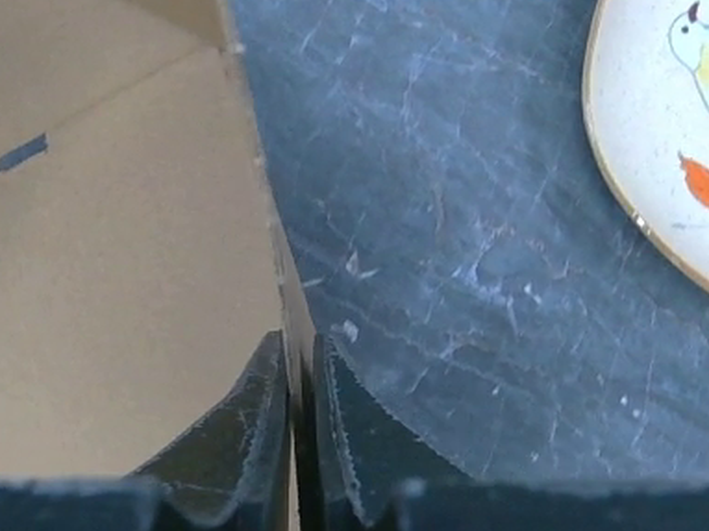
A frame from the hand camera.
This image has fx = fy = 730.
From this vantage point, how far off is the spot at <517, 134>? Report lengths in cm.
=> Somewhere near 29.8 cm.
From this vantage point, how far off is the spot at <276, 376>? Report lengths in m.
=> It's 0.119 m away.
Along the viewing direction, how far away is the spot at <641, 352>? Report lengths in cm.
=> Depth: 30.2 cm.
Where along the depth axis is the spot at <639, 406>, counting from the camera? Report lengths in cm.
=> The depth is 30.1 cm.
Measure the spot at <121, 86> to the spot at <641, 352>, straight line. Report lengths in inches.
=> Approximately 8.9 in.
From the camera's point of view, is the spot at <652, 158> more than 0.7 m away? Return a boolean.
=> false
